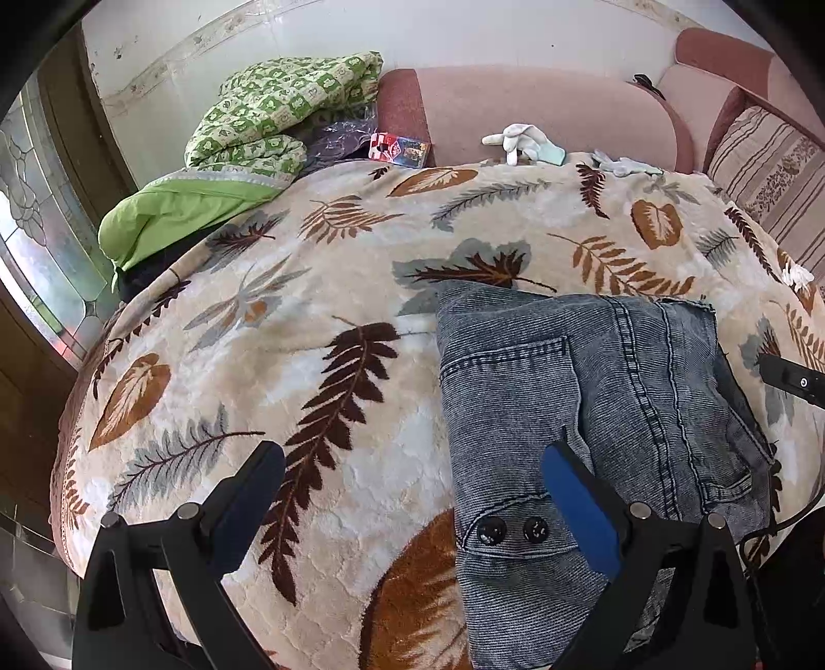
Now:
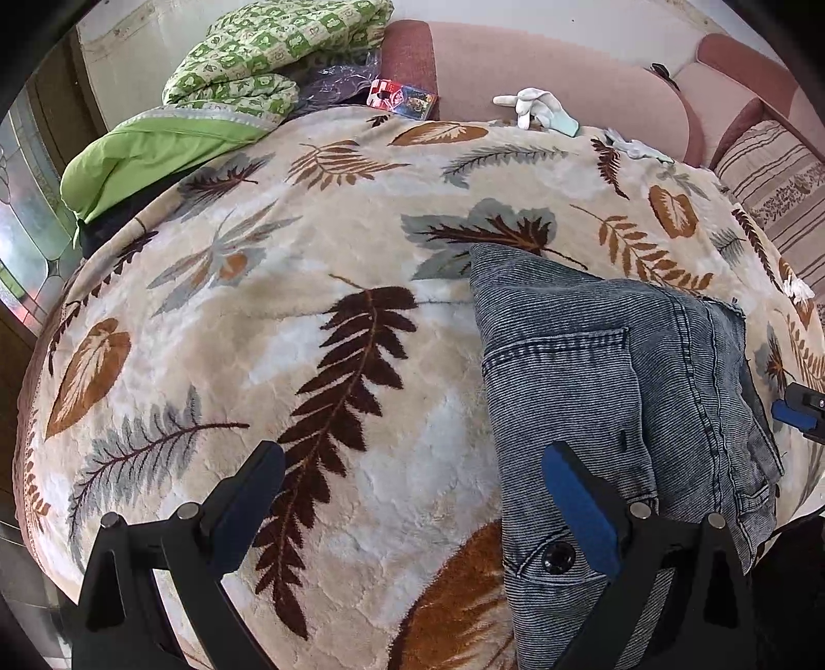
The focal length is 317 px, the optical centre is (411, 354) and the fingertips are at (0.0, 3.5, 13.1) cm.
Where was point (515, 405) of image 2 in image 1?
[459, 407]
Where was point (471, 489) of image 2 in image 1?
[434, 480]
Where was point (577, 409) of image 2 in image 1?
[516, 408]
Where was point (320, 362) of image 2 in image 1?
[321, 384]
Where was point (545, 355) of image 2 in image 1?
[487, 365]
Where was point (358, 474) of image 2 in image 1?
[344, 467]
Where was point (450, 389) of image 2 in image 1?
[422, 401]
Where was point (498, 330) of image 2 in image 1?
[448, 349]
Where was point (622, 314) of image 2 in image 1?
[560, 325]
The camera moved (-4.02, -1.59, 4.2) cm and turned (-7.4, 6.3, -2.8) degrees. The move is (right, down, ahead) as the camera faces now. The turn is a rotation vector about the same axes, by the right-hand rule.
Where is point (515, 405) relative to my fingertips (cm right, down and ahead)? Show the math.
Match in image 1: (459, 407)
Lens distortion: small
Without the rotation = (459, 407) rotated by (7.4, -6.3, 2.8) degrees = (422, 367)
Parallax in x = 422 - 515 = -93 px
Pixels from centre = 422 - 411 = 11 px
Depth = (focal length * move right - pixels from centre * move ahead) / parallax = (317 * (-4.02) - 11 * 4.2) / (-93) = (-1274.34 - 46.2) / (-93) = -1320.54 / (-93) = 14.2 cm
Right of the camera: about 4.9 cm
Down from the camera: about 2.4 cm
From the fingertips = (right, down, depth) - fingertips = (4.9, 2.4, 14.2) - (0.0, 3.5, 13.1) = (4.9, -1.1, 1.1) cm
Between the fingers? maybe
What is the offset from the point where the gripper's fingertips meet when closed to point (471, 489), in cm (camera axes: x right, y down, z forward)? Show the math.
Match in image 1: (434, 480)
Lens distortion: small
Without the rotation = (434, 480) rotated by (7.4, -6.3, 2.8) degrees = (394, 435)
Parallax in x = 394 - 471 = -77 px
Pixels from centre = 394 - 411 = -17 px
Depth = (focal length * move right - pixels from centre * move ahead) / parallax = (317 * (-4.02) - (-17) * 4.2) / (-77) = (-1274.34 - (-71.4)) / (-77) = -1202.94 / (-77) = 15.6 cm
Right of the camera: about 3.2 cm
Down from the camera: about 7.2 cm
From the fingertips = (right, down, depth) - fingertips = (3.2, 7.2, 15.6) - (0.0, 3.5, 13.1) = (3.2, 3.7, 2.5) cm
Between the fingers? no
